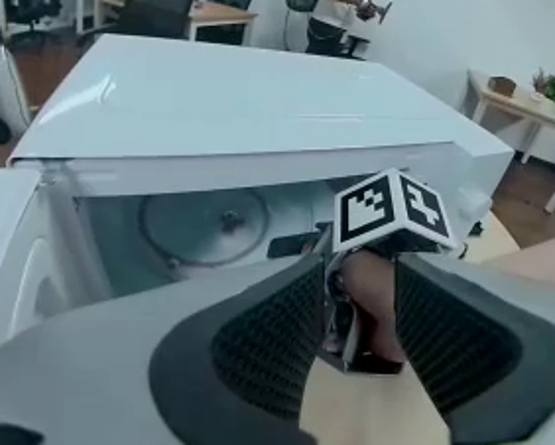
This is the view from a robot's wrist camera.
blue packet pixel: Not in view
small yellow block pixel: Not in the image
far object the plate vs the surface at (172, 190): plate
